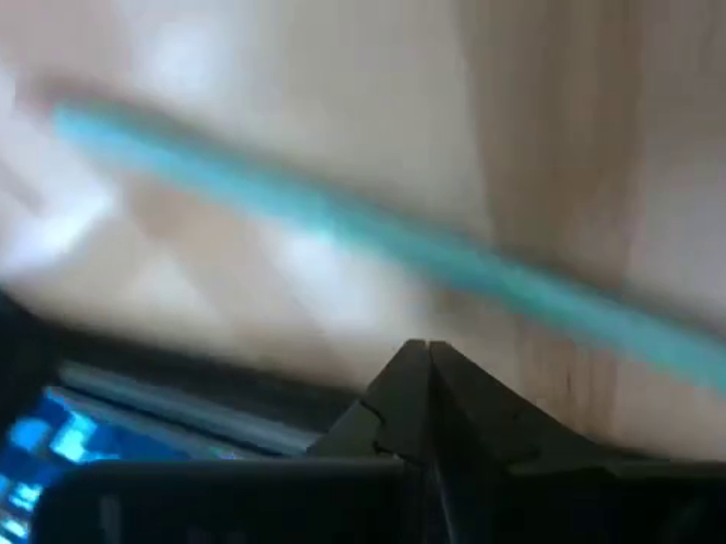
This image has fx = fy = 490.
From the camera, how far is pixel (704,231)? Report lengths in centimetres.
6.9 cm.
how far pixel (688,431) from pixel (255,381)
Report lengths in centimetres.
About 13.8 cm.
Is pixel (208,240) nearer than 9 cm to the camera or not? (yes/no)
No.
